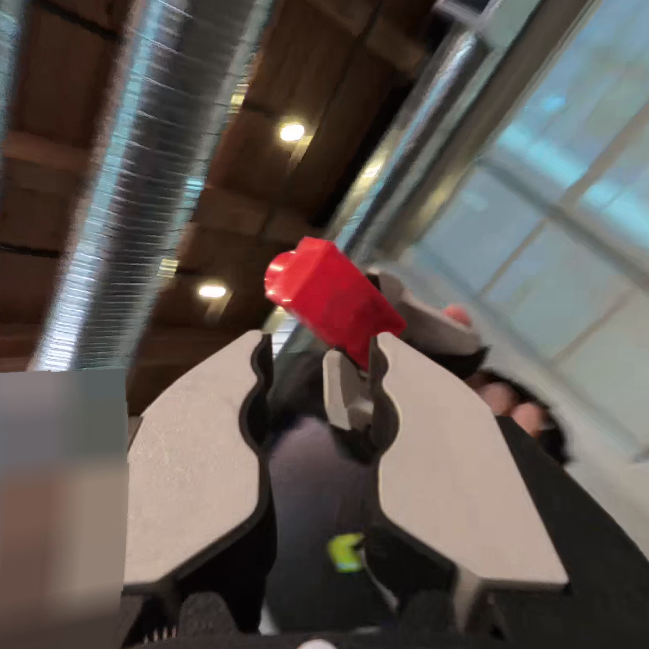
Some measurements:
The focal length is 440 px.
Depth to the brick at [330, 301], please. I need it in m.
0.19
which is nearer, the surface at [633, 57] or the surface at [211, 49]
surface at [211, 49]
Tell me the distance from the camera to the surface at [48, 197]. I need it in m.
2.44
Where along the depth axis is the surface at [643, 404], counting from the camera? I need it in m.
2.43
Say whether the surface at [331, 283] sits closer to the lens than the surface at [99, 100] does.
yes
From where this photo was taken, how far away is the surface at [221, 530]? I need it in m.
0.07
